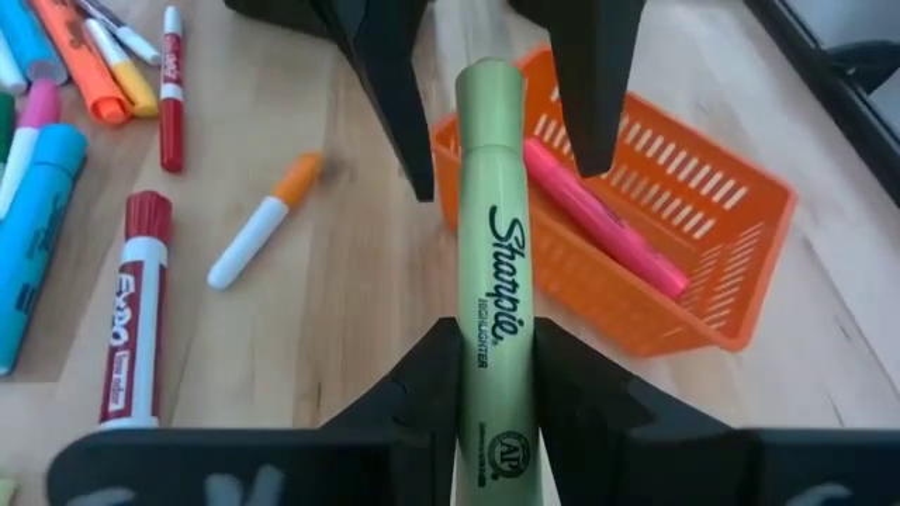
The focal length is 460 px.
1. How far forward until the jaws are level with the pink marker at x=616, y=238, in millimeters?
133
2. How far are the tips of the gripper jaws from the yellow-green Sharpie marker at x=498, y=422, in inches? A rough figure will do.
1
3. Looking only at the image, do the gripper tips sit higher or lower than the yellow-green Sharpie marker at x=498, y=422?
higher
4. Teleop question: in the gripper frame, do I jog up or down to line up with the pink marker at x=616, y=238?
down
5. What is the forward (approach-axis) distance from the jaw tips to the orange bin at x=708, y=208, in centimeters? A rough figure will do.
15
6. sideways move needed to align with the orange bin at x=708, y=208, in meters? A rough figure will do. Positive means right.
0.13
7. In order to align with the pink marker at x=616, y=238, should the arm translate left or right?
right
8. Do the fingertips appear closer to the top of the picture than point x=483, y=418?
yes
